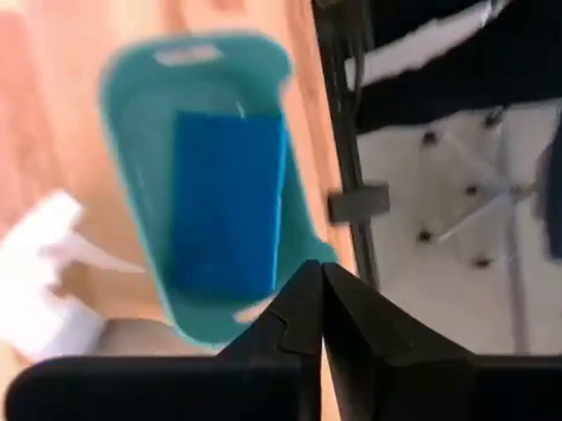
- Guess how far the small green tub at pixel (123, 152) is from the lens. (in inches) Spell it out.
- Nine inches.
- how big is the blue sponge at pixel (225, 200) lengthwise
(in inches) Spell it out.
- Four inches.
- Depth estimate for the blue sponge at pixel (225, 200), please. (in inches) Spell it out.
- Nine inches.
